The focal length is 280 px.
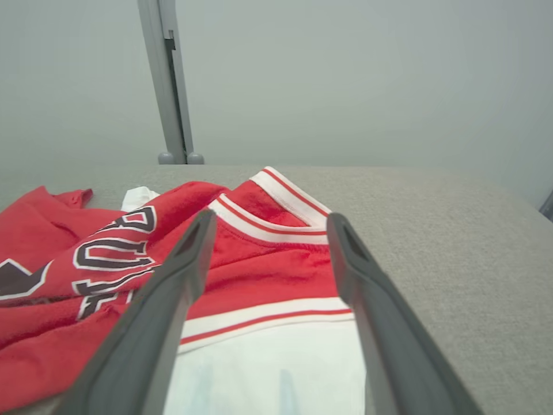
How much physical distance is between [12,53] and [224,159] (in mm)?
483

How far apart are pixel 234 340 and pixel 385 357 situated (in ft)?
0.483

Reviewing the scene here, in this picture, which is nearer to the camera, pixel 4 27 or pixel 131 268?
pixel 131 268

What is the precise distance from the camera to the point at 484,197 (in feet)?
1.195

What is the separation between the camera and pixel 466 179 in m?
0.411

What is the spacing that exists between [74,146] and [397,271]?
756 mm

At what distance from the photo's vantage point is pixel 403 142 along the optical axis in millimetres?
683

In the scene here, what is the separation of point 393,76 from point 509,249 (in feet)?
1.464

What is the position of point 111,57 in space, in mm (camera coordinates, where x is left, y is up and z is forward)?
(335, 305, 554)

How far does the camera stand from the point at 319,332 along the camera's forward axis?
19.6 cm

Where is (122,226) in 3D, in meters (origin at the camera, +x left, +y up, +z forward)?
(0.118, -0.015, 0.214)

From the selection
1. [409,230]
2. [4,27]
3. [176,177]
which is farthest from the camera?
[4,27]

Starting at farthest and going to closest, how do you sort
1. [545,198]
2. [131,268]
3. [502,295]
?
[545,198] > [502,295] > [131,268]

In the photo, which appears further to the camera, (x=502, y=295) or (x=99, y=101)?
(x=99, y=101)

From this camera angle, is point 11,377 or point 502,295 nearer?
point 11,377

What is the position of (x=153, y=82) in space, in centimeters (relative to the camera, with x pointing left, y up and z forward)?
(26.2, 26.6, 58.8)

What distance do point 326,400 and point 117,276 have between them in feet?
0.522

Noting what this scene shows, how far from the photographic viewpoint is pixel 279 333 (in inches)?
7.65

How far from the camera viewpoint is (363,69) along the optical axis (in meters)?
0.585

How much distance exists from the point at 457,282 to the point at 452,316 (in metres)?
0.038

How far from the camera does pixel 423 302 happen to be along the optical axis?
226mm

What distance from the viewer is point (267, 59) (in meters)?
0.571

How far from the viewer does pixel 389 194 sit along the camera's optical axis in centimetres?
35.6
